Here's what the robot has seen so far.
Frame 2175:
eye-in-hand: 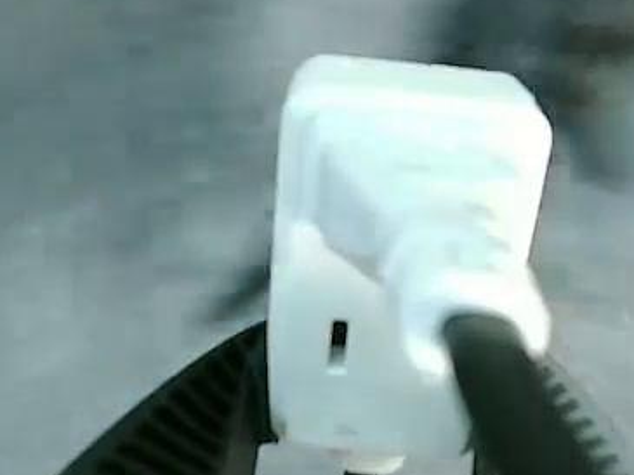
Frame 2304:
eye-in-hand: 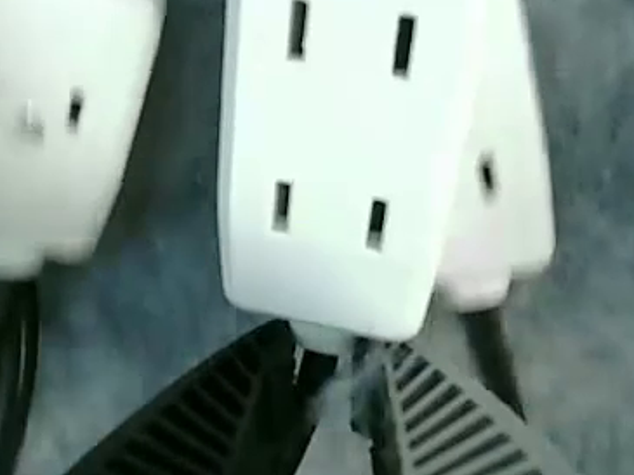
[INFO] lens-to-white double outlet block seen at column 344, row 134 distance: 10.5 cm
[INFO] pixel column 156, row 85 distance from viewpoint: 15.8 cm
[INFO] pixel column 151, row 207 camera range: 16.8 cm
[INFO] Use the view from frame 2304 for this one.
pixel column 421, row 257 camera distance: 11.0 cm
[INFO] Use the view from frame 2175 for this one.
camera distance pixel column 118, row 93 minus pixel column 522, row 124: 11.1 cm
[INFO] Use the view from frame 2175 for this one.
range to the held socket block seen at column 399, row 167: 10.2 cm
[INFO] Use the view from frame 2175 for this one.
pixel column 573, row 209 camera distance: 18.2 cm
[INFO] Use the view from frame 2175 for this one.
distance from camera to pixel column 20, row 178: 23.0 cm
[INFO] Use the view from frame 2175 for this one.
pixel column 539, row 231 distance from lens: 18.5 cm
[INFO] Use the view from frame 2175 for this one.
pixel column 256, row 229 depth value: 20.9 cm
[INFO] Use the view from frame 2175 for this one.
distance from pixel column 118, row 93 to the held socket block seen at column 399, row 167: 12.9 cm
